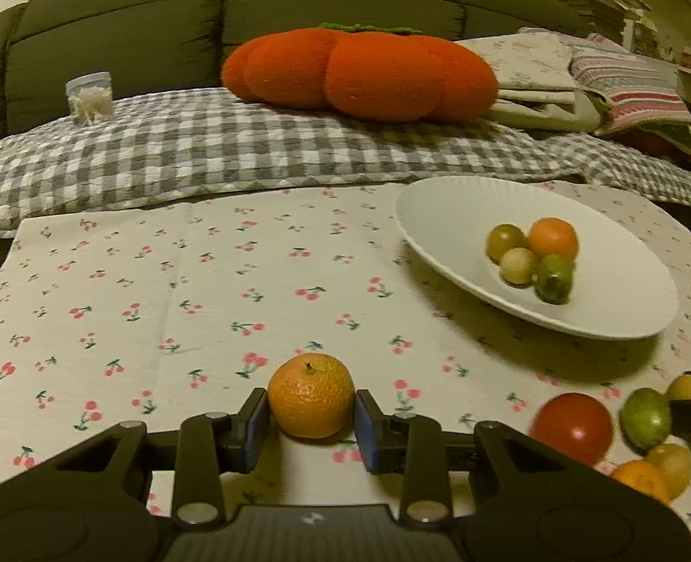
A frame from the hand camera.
Does the gap between the lens and pixel 210,303 exceed 500 millimeters?
No.
Does the gap between the lens and pixel 517,270 exceed 180 millimeters?
Yes.
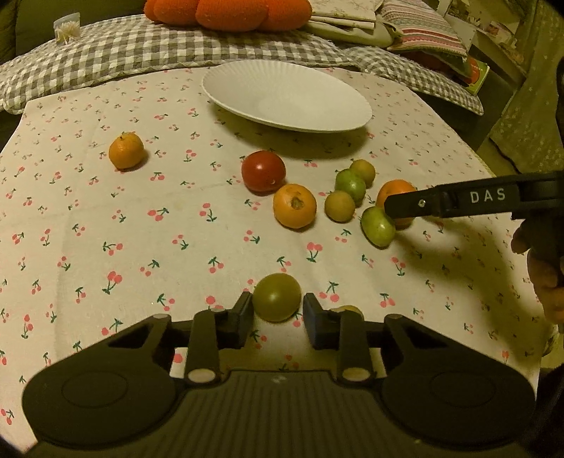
Does the gap between the lens and pixel 297,320 exceed 400 millimeters?
No.
Does the gap between the lens and pixel 442,271 exceed 300 millimeters?
No.
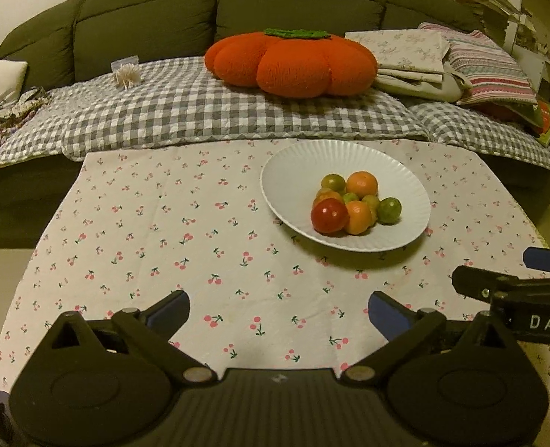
Does the gap between the lens and pixel 388,442 exceed 20 millimeters?
Yes.
Does the gap between the lens and pixel 345,46 exceed 700 millimeters?
No.
